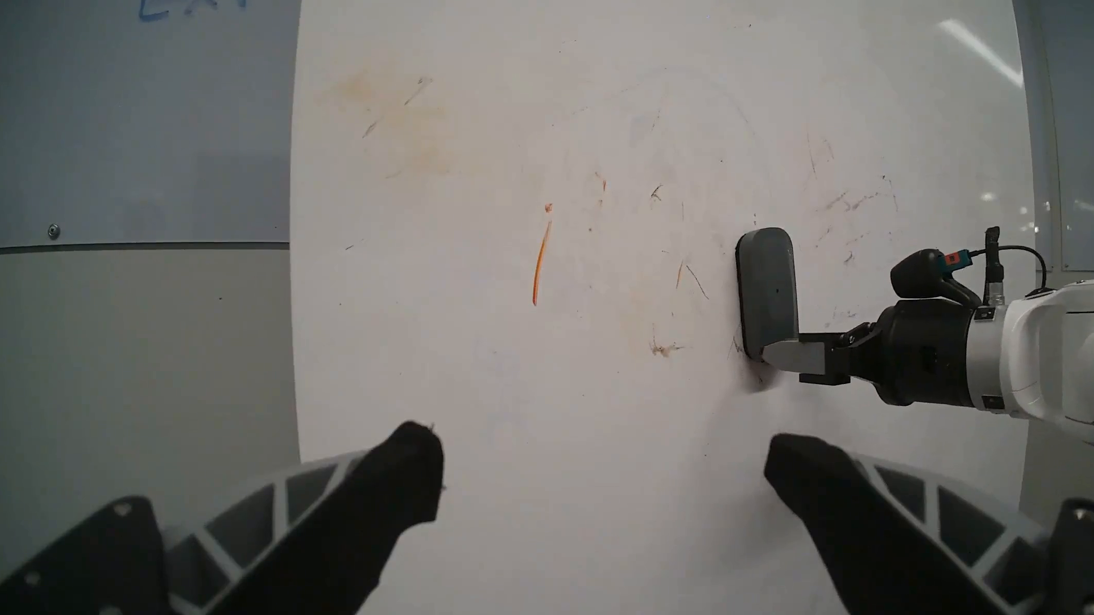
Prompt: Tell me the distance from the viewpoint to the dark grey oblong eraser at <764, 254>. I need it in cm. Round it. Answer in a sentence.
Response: In this image, the depth of the dark grey oblong eraser at <764, 254> is roughly 45 centimeters.

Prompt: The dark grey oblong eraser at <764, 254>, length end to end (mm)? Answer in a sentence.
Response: Judging from the image, the dark grey oblong eraser at <764, 254> is about 105 millimeters long.

